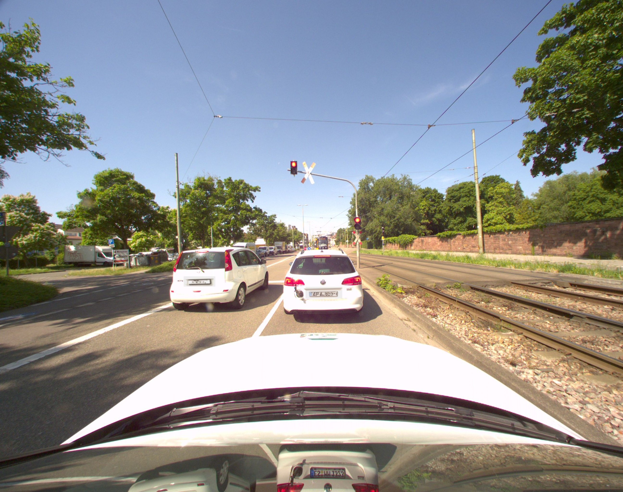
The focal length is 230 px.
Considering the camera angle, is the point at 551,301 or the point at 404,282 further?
the point at 404,282

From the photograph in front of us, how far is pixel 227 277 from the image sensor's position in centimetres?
547

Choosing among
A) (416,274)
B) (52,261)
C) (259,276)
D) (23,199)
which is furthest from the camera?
(52,261)

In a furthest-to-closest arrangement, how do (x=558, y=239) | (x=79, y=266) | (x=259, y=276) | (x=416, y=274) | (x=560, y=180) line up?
(x=560, y=180)
(x=79, y=266)
(x=558, y=239)
(x=416, y=274)
(x=259, y=276)

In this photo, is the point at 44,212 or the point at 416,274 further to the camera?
the point at 44,212

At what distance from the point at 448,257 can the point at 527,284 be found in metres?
8.76

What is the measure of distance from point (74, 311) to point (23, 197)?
3834 cm

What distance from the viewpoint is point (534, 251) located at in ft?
51.6

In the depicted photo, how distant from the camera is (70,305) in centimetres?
735

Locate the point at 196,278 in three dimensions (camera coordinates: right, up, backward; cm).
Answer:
(-275, -77, -539)

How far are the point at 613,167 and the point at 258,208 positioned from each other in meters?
36.1

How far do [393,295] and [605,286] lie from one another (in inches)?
228

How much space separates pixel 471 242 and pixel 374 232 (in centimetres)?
3035

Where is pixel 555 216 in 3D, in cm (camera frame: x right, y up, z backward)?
(6256, 722, -6077)

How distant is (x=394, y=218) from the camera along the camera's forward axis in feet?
169

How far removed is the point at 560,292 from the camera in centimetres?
617

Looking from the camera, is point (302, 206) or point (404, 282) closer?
point (404, 282)

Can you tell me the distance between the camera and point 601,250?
1187 cm

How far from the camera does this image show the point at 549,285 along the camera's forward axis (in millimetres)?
7612

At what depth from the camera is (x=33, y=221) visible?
28879 mm

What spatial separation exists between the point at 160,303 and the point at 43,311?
3357 millimetres

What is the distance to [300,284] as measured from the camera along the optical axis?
4.81 meters

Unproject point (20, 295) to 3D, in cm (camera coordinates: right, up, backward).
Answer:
(-1021, -175, -805)
